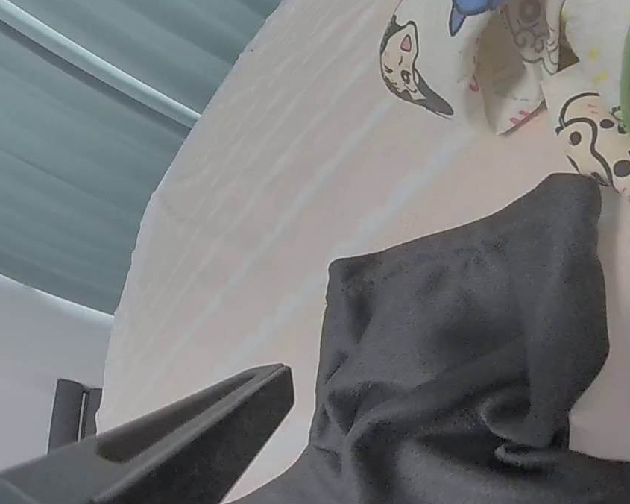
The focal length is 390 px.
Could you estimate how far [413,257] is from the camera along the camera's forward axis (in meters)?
0.15

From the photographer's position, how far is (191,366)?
40.2cm

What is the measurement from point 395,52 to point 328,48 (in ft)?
0.90

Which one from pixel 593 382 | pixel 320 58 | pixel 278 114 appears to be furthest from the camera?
pixel 278 114

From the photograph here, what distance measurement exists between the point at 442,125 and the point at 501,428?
5.60 inches

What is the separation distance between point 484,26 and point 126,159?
1.79 meters

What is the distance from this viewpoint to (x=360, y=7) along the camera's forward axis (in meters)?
0.35

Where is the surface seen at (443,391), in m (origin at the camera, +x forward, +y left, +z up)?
(0.108, -0.035, -0.042)

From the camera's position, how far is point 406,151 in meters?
0.20

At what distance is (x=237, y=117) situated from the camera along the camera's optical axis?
0.63 m

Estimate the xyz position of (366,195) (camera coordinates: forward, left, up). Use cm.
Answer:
(22.0, -2.8, 3.2)

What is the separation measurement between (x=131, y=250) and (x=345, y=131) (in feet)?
6.78

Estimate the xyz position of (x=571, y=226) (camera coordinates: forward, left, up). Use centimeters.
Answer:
(9.0, -6.9, 0.5)

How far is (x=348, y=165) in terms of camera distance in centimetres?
24.8

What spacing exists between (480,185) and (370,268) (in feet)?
0.19

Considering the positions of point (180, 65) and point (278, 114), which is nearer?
point (278, 114)

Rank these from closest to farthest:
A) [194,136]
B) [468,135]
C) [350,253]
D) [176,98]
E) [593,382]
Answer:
[593,382], [468,135], [350,253], [194,136], [176,98]

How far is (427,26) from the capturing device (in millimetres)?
116

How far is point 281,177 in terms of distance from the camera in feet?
1.14

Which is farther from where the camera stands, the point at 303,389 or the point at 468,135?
the point at 303,389

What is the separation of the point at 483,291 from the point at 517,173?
52mm

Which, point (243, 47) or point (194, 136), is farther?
point (243, 47)

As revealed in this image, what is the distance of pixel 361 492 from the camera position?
10.8cm
